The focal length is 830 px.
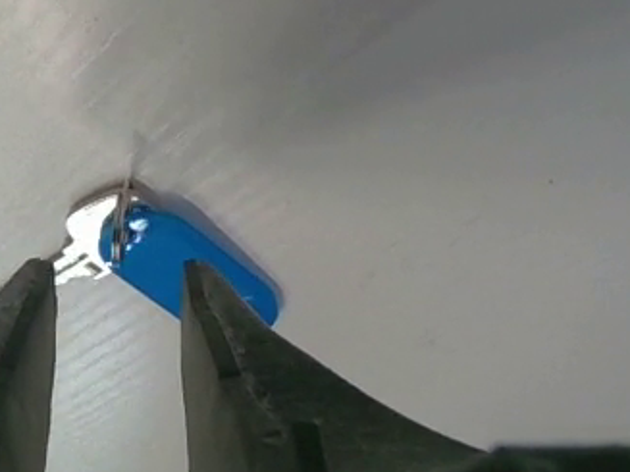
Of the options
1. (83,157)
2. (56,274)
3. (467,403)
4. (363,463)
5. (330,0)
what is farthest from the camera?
(467,403)

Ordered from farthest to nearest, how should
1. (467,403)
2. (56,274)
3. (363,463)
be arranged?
1. (467,403)
2. (56,274)
3. (363,463)

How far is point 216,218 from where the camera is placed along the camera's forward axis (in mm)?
174

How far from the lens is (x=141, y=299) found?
0.628ft

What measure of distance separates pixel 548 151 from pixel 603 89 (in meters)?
0.015

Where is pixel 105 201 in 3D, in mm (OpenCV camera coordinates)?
(-43, -7, 167)

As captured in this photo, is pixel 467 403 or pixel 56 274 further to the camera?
pixel 467 403

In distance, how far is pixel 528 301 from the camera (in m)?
0.196

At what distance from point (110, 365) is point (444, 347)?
81 mm

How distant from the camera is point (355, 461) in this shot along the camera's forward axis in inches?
2.81

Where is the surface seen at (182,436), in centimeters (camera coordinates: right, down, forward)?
(-3.8, 5.6, 23.5)

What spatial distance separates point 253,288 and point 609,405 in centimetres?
9.7

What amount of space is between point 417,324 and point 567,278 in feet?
0.108

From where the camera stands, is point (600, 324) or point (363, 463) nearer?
point (363, 463)

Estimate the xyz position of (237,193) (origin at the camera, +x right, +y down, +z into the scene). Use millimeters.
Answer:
(-16, -9, 169)

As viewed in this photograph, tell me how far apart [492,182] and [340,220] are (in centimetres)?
3.0

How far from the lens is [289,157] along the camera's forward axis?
163 millimetres

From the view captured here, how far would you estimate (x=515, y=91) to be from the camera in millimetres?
155

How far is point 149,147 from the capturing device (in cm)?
15.9

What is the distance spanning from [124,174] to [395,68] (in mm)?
56

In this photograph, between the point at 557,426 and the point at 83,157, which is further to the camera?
the point at 557,426

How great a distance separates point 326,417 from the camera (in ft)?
0.276

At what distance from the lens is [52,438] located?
235 mm
